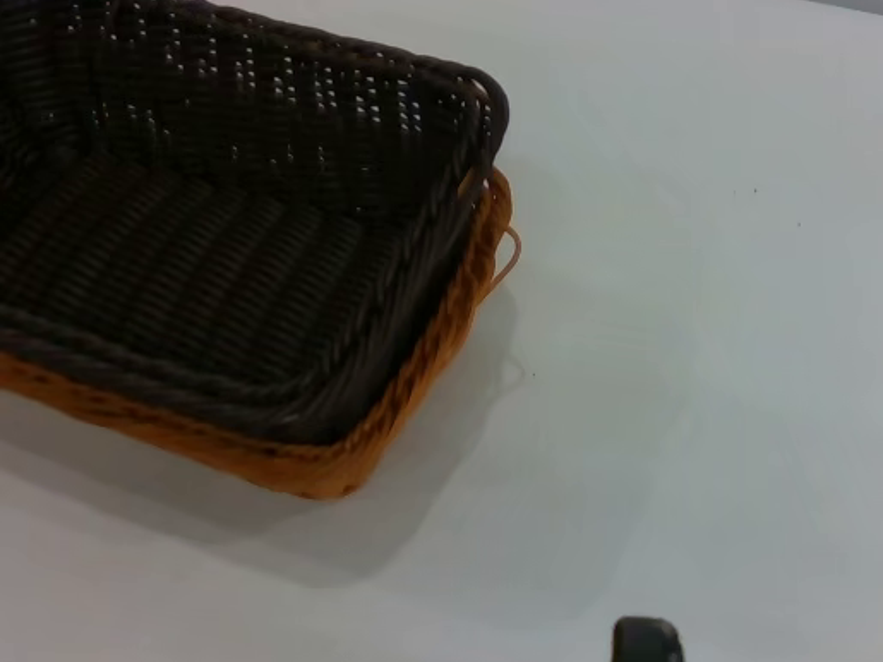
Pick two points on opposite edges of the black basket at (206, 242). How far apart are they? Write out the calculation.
Actual size ≈ 21.0 cm
Opposite edges: (165, 448), (286, 25)
Size in pixels = √((286 - 165)² + (448 - 25)²) = 440 px
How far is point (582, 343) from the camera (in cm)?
58.0
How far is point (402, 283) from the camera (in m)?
0.405
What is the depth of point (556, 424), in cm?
55.1
